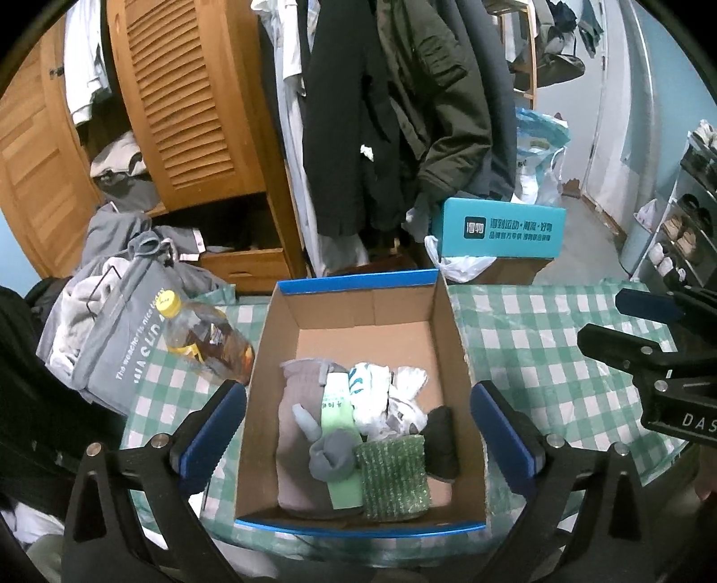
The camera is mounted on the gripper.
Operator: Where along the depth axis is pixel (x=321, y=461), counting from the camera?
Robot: Approx. 24.2 centimeters.
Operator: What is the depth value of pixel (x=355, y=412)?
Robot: Approx. 31.3 centimeters.
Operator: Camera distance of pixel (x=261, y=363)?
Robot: Approx. 30.1 centimeters.
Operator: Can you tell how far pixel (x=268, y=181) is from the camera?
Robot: Approx. 66.9 centimeters.
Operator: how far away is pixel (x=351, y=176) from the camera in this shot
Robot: Approx. 56.0 centimeters.
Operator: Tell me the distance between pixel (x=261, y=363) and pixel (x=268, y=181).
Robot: Approx. 55.8 centimeters.
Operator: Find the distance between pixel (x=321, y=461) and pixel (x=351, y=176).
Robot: Approx. 54.0 centimeters.
